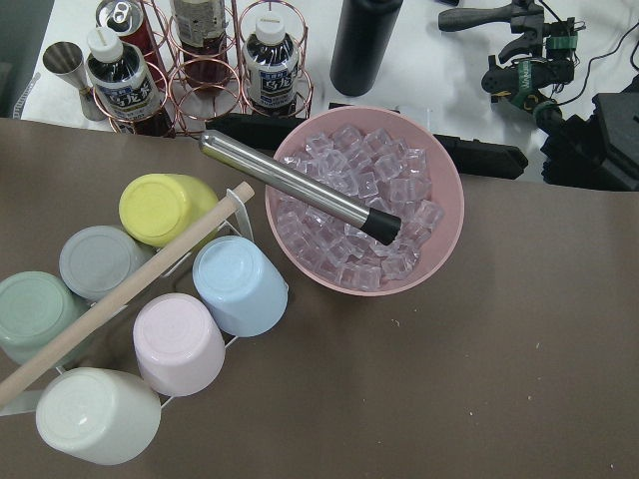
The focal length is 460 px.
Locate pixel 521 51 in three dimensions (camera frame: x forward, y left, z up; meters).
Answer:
(0.675, -0.294, 0.278)

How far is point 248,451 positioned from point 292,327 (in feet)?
0.435

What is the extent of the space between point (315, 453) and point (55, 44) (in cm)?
56.2

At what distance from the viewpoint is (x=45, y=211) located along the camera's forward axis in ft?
1.702

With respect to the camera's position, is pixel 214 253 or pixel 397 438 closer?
pixel 214 253

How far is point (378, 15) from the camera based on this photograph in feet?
1.812

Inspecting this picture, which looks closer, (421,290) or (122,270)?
(122,270)

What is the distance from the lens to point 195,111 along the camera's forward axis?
657mm

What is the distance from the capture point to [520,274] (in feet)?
1.816

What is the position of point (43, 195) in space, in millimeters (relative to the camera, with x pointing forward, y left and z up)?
(523, 312, 53)

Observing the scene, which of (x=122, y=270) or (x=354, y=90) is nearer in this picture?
(x=122, y=270)

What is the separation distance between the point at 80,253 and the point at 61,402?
0.107m

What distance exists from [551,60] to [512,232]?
0.907 feet

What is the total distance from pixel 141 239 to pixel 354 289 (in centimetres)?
21.2

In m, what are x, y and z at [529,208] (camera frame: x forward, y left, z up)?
(0.577, -0.260, 0.042)

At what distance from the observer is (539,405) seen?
516 millimetres

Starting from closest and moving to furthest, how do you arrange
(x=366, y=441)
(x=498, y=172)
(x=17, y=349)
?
(x=17, y=349)
(x=366, y=441)
(x=498, y=172)

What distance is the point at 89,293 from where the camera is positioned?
13.93 inches

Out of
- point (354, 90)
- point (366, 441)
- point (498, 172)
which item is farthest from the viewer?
point (354, 90)

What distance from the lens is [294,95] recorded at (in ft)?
1.886

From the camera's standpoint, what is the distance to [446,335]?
52.7 centimetres

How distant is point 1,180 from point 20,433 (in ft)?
0.905

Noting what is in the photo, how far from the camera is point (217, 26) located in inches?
21.96
